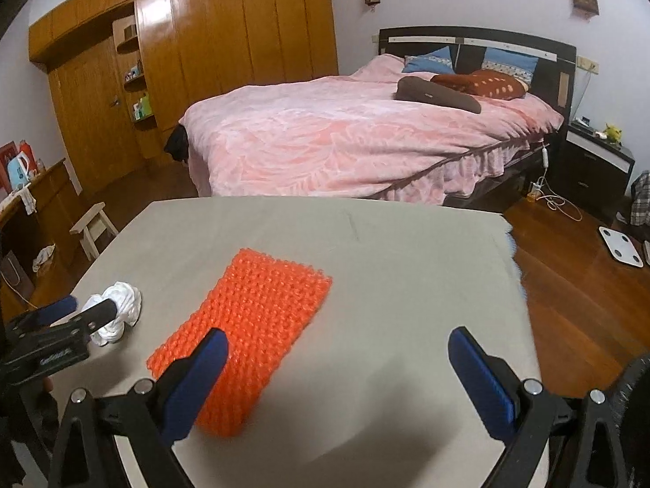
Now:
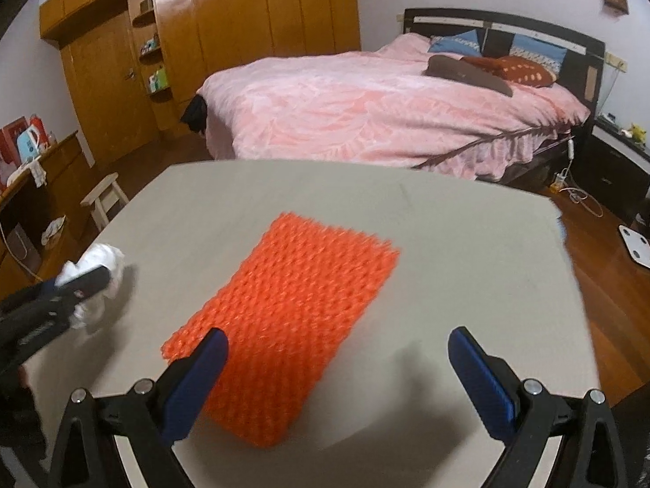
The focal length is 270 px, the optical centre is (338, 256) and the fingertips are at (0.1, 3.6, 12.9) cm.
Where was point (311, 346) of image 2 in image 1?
[258, 358]
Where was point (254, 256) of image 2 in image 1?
[218, 286]
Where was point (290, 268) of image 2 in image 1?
[246, 296]
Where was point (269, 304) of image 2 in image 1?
[229, 325]
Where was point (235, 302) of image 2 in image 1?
[203, 324]
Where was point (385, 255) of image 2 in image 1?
[319, 282]
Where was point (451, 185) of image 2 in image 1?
[396, 212]
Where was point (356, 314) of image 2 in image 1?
[294, 331]
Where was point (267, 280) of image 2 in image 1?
[228, 306]
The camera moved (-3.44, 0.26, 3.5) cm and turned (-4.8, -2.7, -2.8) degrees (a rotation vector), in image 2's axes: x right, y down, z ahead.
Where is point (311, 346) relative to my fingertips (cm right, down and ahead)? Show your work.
Same point in image 1: (258, 358)
Lens distortion: too large to triangulate
Estimated depth ~ 14.3 cm
Right of the camera ~ -1.5 cm
Down from the camera ~ 5.0 cm
Offset = (right, down, depth) - fingertips = (-1.5, 5.0, 14.3) - (0.1, 3.6, 12.9) = (-1.6, 1.4, 1.4) cm
Between the fingers? maybe
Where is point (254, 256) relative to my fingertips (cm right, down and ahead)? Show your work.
Same point in image 1: (218, 286)
Lens distortion: too large to triangulate
Estimated depth ~ 18.9 cm
Right of the camera ~ -6.1 cm
Down from the camera ~ 0.0 cm
Offset = (right, down, depth) - fingertips = (-6.1, 0.0, 18.9) - (0.1, 3.6, 12.9) = (-6.2, -3.6, 6.0) cm
Between the fingers? no
